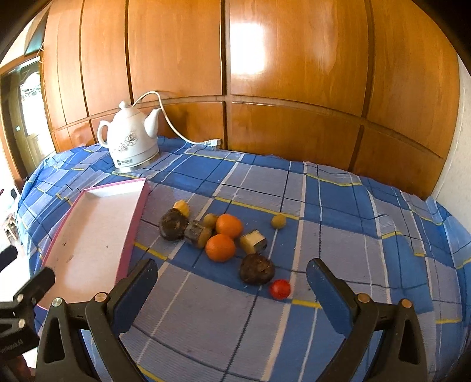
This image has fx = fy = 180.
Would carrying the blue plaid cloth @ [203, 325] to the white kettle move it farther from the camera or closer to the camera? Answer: Farther.
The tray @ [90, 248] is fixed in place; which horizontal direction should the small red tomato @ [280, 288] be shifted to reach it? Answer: Left.
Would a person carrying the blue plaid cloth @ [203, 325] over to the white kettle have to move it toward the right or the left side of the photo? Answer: Left.
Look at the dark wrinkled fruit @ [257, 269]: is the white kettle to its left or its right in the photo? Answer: Left.
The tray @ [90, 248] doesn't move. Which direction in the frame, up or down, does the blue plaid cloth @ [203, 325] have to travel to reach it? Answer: Up.
